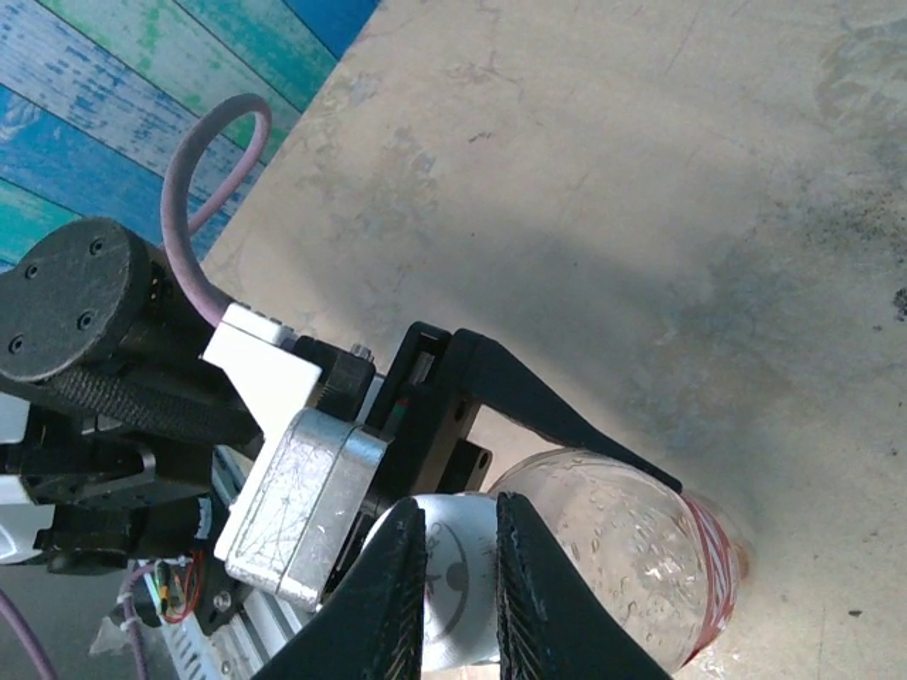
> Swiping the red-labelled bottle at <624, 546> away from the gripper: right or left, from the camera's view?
Right.
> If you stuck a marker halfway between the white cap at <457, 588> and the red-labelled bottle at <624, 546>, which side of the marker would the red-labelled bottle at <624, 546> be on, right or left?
Right.
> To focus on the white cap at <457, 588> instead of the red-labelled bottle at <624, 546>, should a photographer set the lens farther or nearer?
Nearer.
